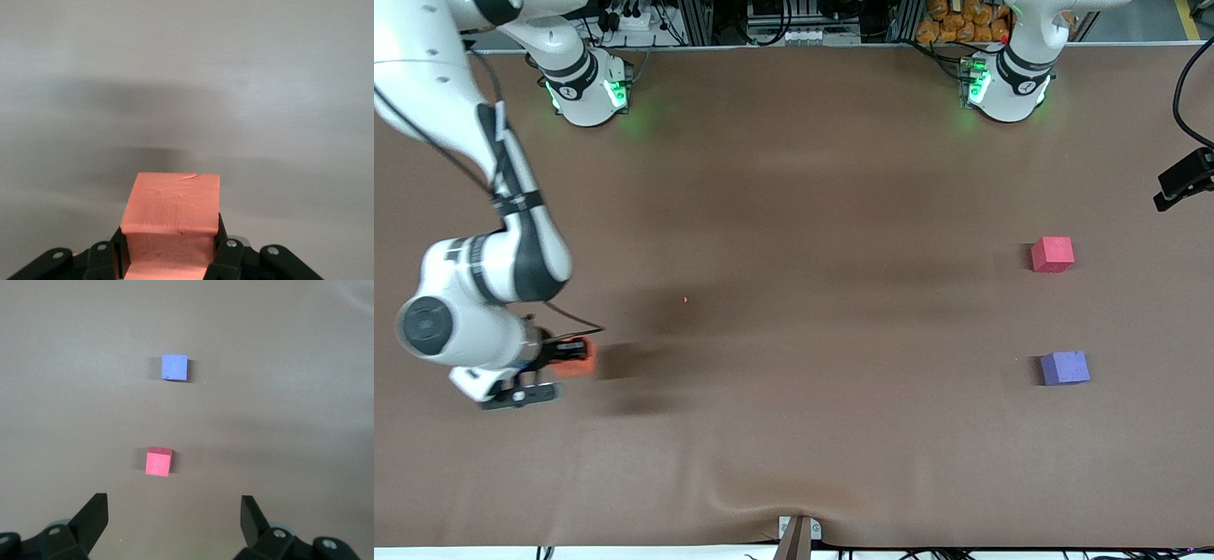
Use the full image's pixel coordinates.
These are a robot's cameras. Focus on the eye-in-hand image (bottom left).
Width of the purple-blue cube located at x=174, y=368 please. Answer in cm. ~6.1 centimetres.
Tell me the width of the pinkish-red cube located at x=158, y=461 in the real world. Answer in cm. ~6.3 centimetres.
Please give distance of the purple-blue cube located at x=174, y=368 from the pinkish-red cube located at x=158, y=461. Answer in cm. ~24.0 centimetres.
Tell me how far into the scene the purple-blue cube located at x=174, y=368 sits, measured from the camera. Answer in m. ~0.551 metres.
